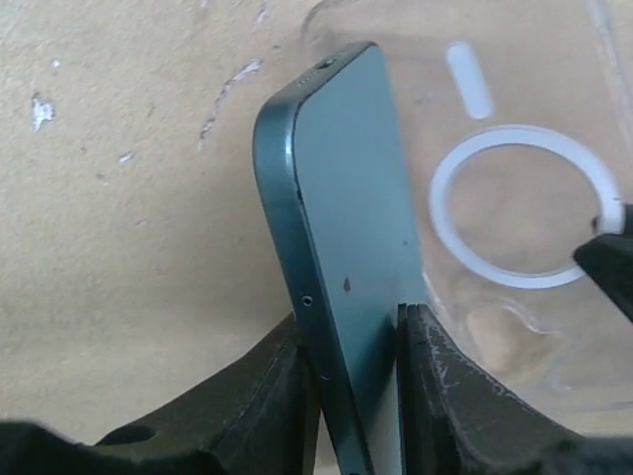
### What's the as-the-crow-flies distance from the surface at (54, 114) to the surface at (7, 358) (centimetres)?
6.7 cm

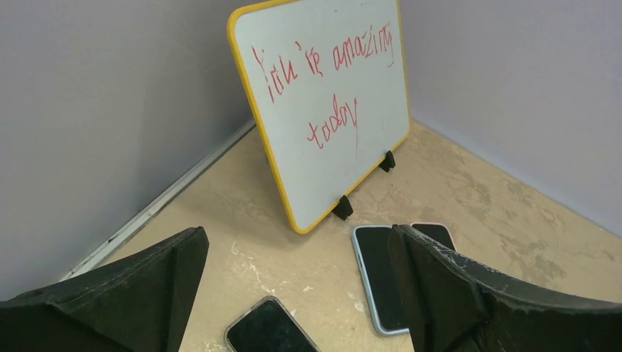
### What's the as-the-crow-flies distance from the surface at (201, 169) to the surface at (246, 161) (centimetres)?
7.0 cm

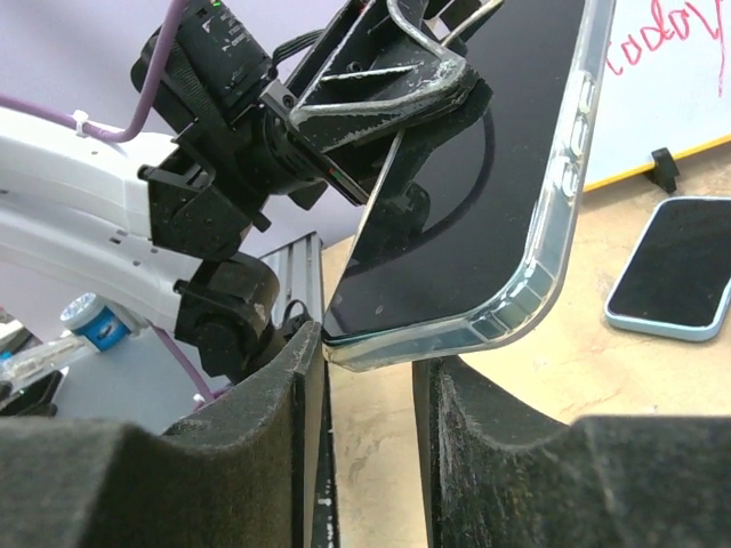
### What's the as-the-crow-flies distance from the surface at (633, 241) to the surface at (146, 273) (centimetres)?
40.9 cm

